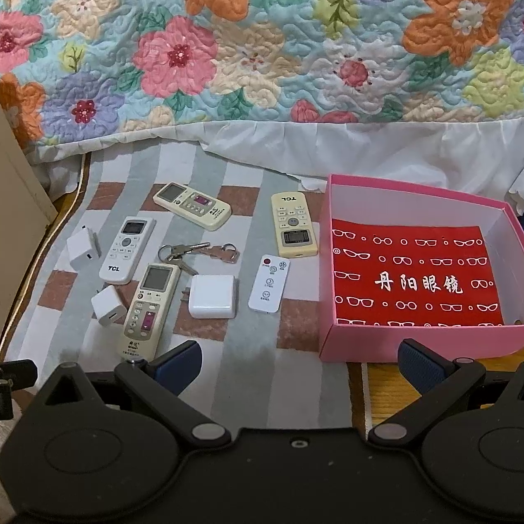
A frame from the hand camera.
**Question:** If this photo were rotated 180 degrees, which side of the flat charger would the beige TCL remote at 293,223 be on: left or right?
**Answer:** Left

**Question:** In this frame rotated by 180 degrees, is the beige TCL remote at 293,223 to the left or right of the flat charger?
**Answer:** Left

